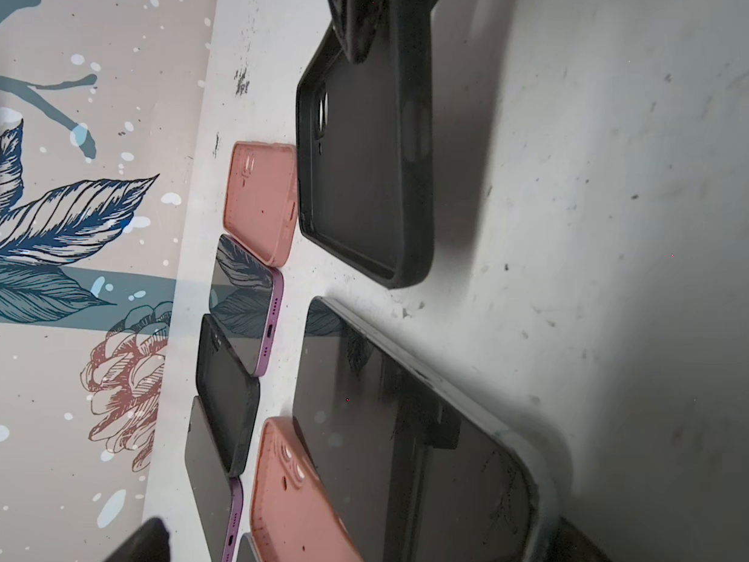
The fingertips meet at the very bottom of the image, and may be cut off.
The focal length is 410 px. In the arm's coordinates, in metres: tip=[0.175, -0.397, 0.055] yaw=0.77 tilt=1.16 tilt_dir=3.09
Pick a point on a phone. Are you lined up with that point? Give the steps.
Phone: pixel (407, 452)
Going straight down, the gripper lands at: (460, 518)
Error right in the image ~ -0.024 m
Error up in the image ~ 0.016 m
Image right, in the arm's axes = (cos(yaw), sin(yaw)) = (cos(0.77), sin(0.77)) = (0.718, 0.696)
Image up, in the arm's axes = (-sin(yaw), cos(yaw)) = (-0.696, 0.718)
Move = error right * image right + error up * image up = -0.024 * (0.718, 0.696) + 0.016 * (-0.696, 0.718) = (-0.028, -0.005) m
New position = tip + move = (0.175, -0.397) + (-0.028, -0.005) = (0.147, -0.402) m
Length of the move = sqrt((-0.028)**2 + (-0.005)**2) = 0.028 m
Lined up (within 0.02 m)? 0.028 >= 0.02, so no
